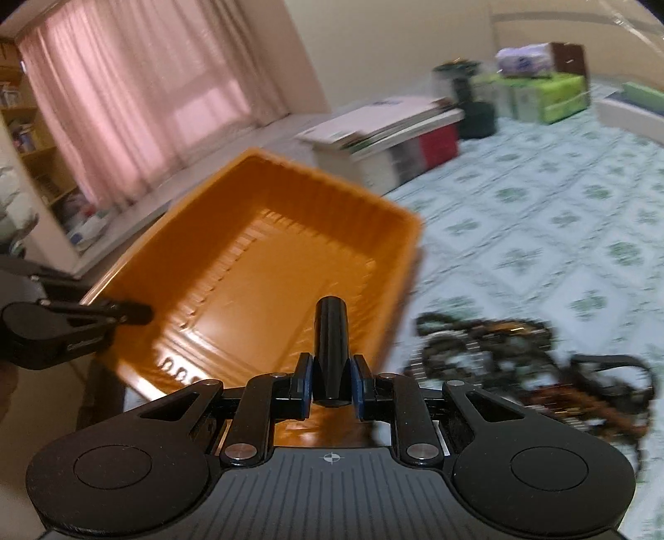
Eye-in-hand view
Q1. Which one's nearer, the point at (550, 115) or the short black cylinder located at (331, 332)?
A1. short black cylinder located at (331, 332)

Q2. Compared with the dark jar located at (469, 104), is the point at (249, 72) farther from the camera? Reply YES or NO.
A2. YES

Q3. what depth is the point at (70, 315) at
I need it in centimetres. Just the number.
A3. 14.1

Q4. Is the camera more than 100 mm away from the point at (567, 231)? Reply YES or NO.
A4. YES

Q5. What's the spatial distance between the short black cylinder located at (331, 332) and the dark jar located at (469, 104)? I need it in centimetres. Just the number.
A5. 58.8

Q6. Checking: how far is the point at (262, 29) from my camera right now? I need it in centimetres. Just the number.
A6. 122.8

